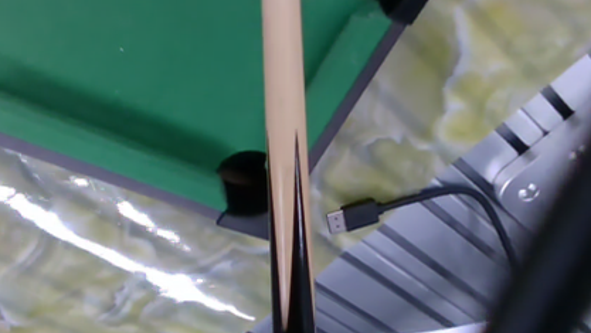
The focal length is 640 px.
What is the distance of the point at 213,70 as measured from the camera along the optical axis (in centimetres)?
35.8

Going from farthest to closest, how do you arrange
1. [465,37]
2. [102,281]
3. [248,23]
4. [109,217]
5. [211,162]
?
[102,281] → [109,217] → [465,37] → [211,162] → [248,23]

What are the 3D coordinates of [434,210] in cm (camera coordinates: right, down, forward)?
(11.3, 3.6, 51.7)

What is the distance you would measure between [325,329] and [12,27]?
379mm

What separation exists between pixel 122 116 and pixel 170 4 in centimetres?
7.2

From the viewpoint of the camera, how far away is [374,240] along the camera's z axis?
52.7 centimetres

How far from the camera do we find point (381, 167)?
19.01 inches

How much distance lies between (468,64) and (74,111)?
0.258m

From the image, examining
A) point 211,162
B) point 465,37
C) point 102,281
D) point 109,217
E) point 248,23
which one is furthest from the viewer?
point 102,281

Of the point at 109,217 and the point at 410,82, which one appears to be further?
the point at 109,217

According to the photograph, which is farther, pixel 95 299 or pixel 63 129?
pixel 95 299

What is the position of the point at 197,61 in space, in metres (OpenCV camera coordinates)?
(-0.054, -0.057, 0.354)

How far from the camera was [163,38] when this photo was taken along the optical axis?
343 mm

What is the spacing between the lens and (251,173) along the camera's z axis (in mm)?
411

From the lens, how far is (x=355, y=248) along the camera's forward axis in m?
0.530

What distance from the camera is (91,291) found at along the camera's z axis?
51.7cm

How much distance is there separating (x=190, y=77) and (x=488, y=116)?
22.8 centimetres

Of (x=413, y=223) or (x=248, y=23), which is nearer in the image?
(x=248, y=23)

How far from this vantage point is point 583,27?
43.6cm

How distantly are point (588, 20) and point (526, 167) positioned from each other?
4.53 inches

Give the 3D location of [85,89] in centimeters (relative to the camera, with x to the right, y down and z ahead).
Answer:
(-11.4, -4.2, 35.3)

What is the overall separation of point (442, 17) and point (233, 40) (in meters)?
0.149

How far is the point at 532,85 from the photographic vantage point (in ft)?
1.502
